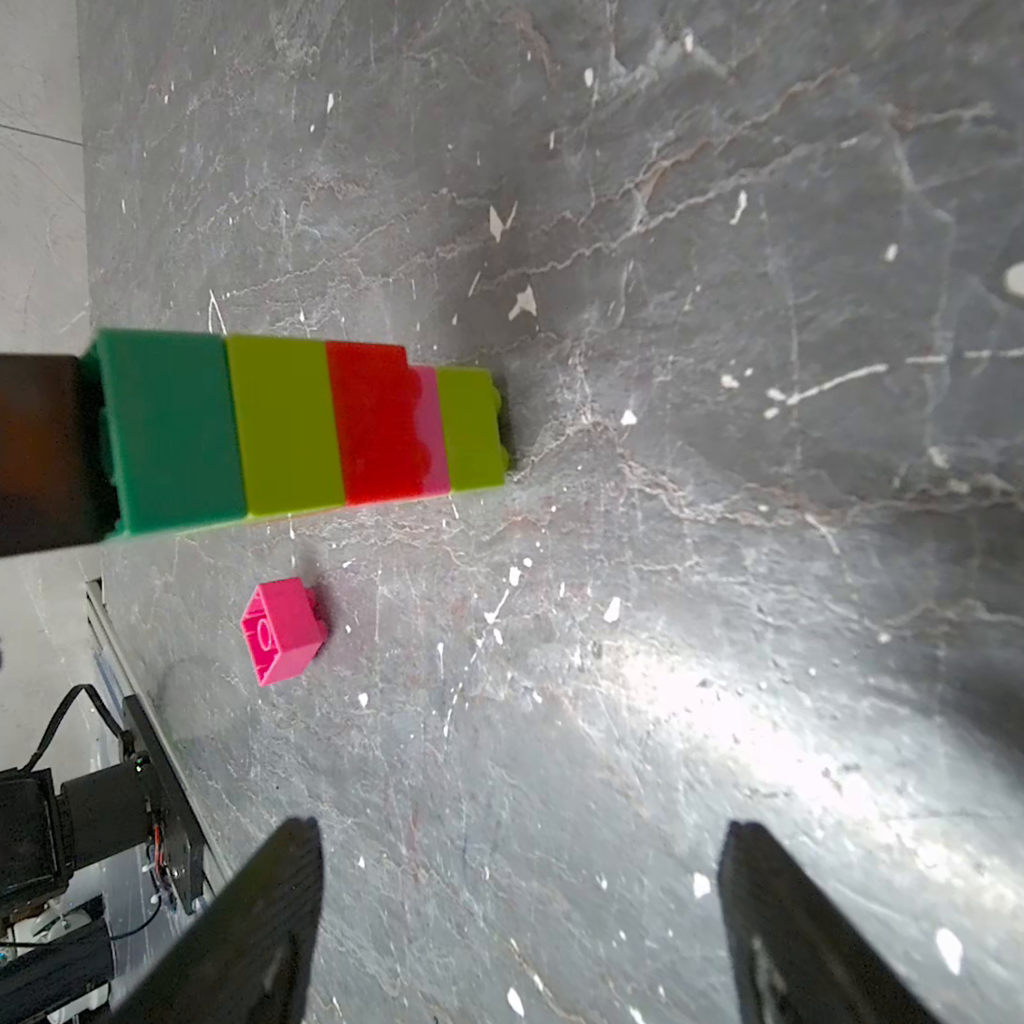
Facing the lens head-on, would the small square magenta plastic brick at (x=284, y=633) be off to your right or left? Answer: right
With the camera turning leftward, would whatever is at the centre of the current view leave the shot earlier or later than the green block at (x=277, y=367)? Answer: earlier
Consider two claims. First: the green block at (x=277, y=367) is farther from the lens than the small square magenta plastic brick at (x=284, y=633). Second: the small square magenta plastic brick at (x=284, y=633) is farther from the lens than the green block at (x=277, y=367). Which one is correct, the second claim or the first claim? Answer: the second claim
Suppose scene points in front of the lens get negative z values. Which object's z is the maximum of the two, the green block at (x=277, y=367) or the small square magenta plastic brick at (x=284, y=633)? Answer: the green block
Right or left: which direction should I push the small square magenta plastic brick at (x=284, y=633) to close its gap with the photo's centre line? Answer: right
